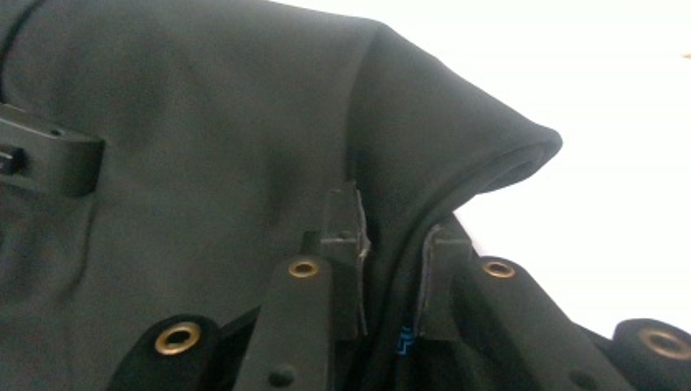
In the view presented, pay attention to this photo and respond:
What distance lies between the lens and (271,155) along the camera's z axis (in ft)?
0.404

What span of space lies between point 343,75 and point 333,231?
0.063 metres

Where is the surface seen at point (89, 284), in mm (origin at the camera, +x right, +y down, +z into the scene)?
(-96, 34, 134)

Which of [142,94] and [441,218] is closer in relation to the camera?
[441,218]

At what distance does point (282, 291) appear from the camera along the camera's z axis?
0.206 ft

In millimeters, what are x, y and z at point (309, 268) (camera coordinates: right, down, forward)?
(-7, 14, 69)

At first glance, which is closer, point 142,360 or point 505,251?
point 142,360

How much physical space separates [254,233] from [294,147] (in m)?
0.031

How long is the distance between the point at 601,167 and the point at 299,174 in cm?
12.9

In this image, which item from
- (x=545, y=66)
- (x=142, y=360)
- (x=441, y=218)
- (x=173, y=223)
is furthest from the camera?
(x=545, y=66)

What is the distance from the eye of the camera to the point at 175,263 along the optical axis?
0.123 metres

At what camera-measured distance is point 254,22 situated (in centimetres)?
13.8

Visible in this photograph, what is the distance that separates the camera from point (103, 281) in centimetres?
13.2

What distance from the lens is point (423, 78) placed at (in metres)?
0.104

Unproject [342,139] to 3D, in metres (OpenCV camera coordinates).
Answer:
(-0.001, -0.017, 0.111)

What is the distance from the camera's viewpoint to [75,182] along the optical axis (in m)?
0.146

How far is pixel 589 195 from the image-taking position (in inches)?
5.80

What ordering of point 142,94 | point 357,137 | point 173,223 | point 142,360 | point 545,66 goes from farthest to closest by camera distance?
point 545,66, point 142,94, point 173,223, point 357,137, point 142,360

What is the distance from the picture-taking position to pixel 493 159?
86 mm

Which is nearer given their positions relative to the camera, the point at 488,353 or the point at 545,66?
the point at 488,353

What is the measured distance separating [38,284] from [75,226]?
0.024 metres

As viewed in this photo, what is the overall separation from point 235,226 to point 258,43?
0.230ft

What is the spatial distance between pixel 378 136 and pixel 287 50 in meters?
0.055
